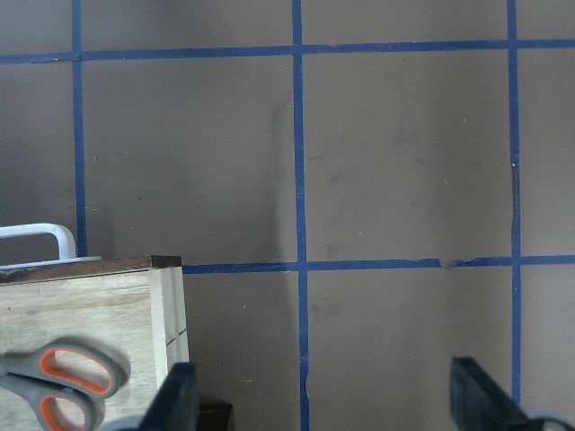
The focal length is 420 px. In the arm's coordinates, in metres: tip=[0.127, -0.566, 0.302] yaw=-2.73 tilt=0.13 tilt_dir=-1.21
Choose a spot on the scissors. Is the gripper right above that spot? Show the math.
Scissors: at (34, 376)
Going straight down, the gripper lands at: (301, 276)
Error right in the image ≈ -0.225 m
Error up in the image ≈ -0.065 m
Image right, in the arm's axes = (cos(yaw), sin(yaw)) = (cos(-2.73), sin(-2.73)) = (-0.916, -0.400)
Image up, in the arm's axes = (-sin(yaw), cos(yaw)) = (0.400, -0.916)
Move = error right × image right + error up × image up = -0.225 × (-0.916, -0.400) + (-0.065) × (0.400, -0.916) = (0.180, 0.150) m
Goal = tip + move = (0.127, -0.566) + (0.180, 0.150) = (0.307, -0.416) m
Length of the move = √(0.180² + 0.150²) = 0.234 m
Lined up (within 0.02 m)? 0.234 ≥ 0.02, so no
